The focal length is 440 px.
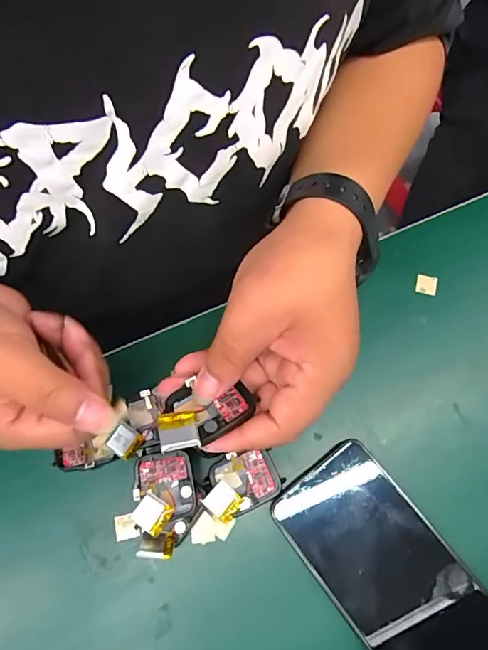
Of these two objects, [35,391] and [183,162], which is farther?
[183,162]

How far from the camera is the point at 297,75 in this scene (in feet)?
0.793

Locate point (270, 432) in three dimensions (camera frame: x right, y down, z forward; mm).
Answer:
(14, 55, 225)

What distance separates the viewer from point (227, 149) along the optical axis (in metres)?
0.256

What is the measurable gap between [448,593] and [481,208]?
1.762ft

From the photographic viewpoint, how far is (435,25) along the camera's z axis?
314 mm

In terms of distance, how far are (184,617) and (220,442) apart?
137 millimetres

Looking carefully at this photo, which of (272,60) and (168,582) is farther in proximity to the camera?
(168,582)

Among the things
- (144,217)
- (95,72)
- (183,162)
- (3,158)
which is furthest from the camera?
(144,217)

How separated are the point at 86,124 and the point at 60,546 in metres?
0.261

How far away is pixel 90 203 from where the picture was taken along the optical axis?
0.884ft

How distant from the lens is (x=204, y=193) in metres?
0.282

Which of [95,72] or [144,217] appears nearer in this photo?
[95,72]

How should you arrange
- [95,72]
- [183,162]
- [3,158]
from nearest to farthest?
[95,72] < [3,158] < [183,162]

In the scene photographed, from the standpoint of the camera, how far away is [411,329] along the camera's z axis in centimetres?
34.1

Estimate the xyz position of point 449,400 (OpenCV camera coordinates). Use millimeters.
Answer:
(149, 55, 321)

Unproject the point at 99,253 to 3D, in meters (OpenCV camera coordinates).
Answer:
(-0.099, -0.049, 0.303)

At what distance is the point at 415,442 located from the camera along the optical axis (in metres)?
0.314

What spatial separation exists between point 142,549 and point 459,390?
242mm

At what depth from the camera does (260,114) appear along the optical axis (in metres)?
0.247

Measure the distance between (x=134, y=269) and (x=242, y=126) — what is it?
0.129 meters

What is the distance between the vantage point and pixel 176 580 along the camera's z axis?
0.942ft
